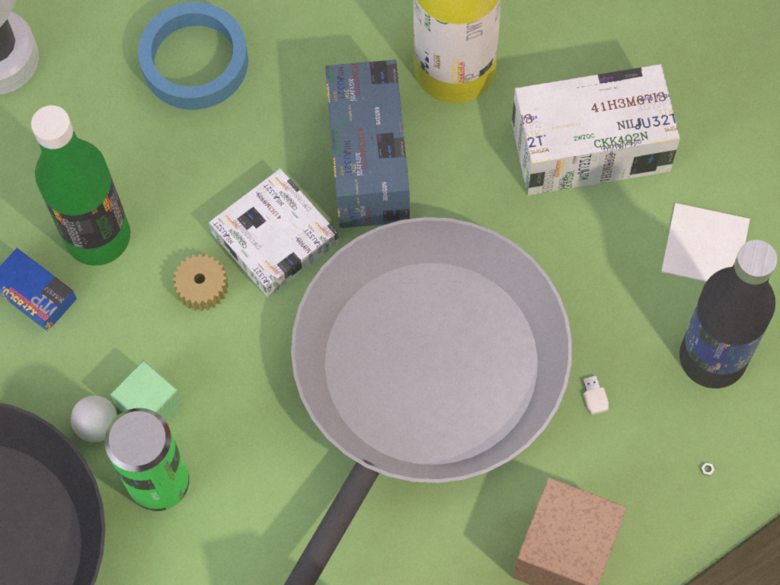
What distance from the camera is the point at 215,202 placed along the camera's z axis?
1716 millimetres

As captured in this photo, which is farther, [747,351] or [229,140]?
[229,140]

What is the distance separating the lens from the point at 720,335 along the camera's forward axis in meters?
1.528

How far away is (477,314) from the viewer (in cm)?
167.0

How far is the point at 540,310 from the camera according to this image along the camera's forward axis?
5.415 ft

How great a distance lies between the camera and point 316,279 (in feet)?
5.381

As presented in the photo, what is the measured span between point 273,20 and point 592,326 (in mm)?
422

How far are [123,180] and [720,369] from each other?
1.846 feet

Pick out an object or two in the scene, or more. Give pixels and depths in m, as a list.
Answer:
- tile (702, 242): 1.692 m

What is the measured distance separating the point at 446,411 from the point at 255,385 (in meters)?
0.169

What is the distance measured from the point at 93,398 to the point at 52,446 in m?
0.053

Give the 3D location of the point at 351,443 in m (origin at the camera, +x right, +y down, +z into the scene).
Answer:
(-0.033, 0.128, 1.607)

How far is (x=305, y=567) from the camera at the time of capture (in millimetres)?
1531

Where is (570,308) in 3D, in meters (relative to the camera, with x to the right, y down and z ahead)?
(0.159, 0.014, 1.675)

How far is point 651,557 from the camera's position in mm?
1594

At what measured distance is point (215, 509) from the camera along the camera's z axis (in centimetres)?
161.5

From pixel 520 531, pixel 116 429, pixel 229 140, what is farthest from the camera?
pixel 229 140
